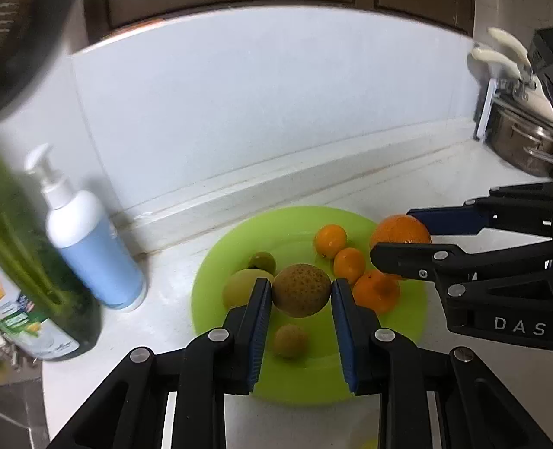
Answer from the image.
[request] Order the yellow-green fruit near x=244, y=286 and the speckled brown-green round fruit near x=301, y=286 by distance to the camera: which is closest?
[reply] speckled brown-green round fruit
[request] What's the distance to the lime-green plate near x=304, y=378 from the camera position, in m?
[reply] 0.181
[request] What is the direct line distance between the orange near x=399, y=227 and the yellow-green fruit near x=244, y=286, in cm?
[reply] 12.7
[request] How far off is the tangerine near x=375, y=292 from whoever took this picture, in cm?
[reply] 20.5
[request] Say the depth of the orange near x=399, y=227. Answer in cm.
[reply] 14.5
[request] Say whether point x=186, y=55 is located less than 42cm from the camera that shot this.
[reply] yes
